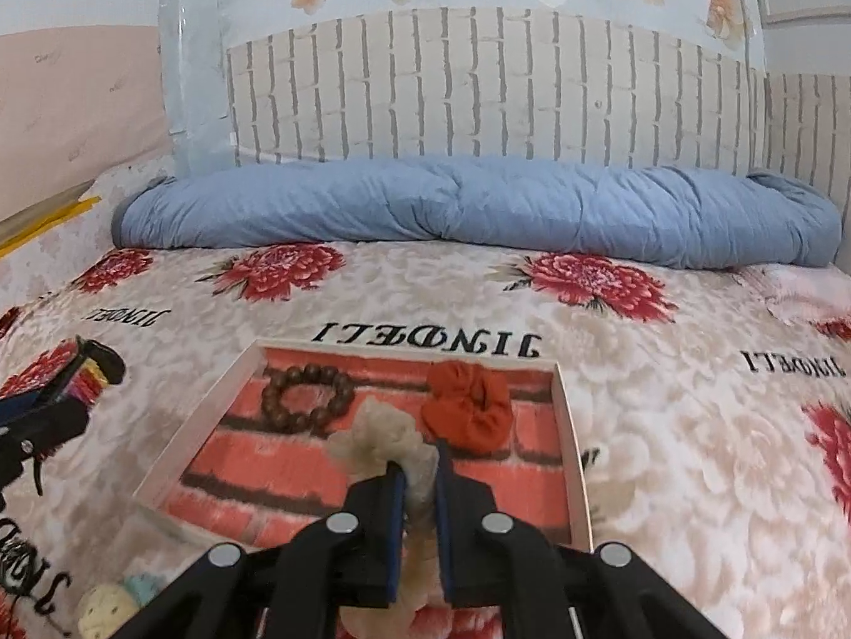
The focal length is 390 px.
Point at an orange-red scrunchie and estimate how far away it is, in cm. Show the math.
Location: (469, 413)
Edges: (428, 400), (512, 415)
Apparent size = sqrt((512 - 428)^2 + (415 - 400)^2) = 85 px
True size: about 7.3 cm
Distance = focal length * true size / apparent size = 390 * 7.3 / 85 = 33.5 cm
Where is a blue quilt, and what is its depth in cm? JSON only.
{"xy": [664, 215], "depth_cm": 63.4}
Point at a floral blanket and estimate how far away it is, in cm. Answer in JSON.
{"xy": [681, 427], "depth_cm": 30.8}
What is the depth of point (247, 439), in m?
0.324
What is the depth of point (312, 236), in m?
0.786
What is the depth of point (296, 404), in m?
0.365
